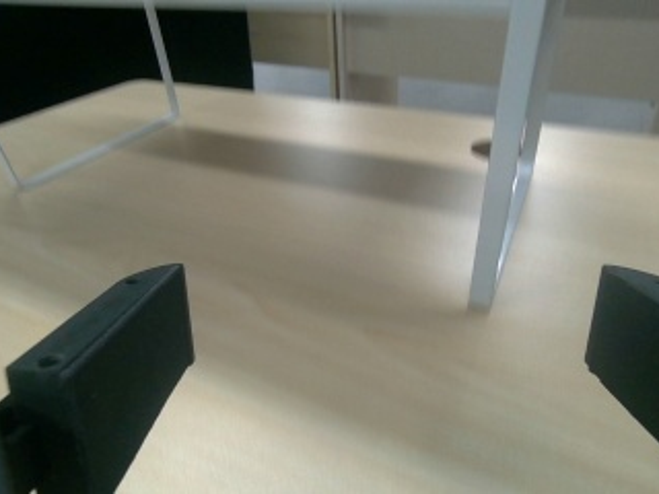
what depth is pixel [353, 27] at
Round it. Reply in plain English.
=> Depth: 1.5 m.
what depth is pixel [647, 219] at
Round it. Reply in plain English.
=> Depth: 0.3 m.
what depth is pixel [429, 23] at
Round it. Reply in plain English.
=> Depth: 1.4 m.
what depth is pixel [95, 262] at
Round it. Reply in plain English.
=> Depth: 0.4 m.
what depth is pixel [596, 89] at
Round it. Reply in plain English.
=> Depth: 1.3 m.
